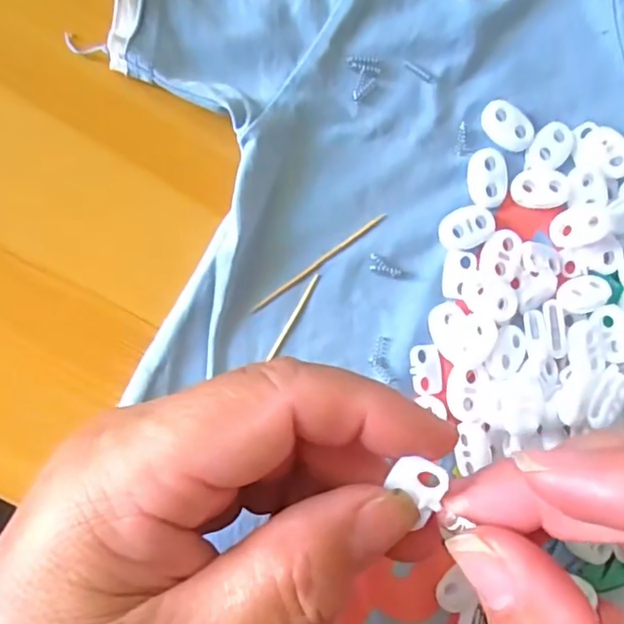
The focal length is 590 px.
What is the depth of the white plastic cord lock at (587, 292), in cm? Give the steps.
Edge pixels: (556, 294), (612, 294)
Actual span: about 2.1 cm
Span in the image = 612 - 556 = 56 px
Distance = focal length * actual span / span in the image = 590 * 2.1 / 56 = 22.1 cm
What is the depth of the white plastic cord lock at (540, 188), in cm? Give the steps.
Edge pixels: (510, 188), (569, 188)
Actual span: about 2.3 cm
Span in the image = 569 - 510 = 59 px
Distance = focal length * actual span / span in the image = 590 * 2.3 / 59 = 23.0 cm
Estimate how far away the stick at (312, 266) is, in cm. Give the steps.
Edge pixels: (251, 313), (385, 214)
Actual span: about 6.1 cm
Span in the image = sqrt((385 - 251)^2 + (313 - 214)^2) = 167 px
Distance = focal length * actual span / span in the image = 590 * 6.1 / 167 = 21.6 cm
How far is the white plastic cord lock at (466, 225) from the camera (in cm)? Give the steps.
Edge pixels: (438, 227), (495, 227)
Actual span: about 2.2 cm
Span in the image = 495 - 438 = 57 px
Distance = focal length * actual span / span in the image = 590 * 2.2 / 57 = 22.8 cm
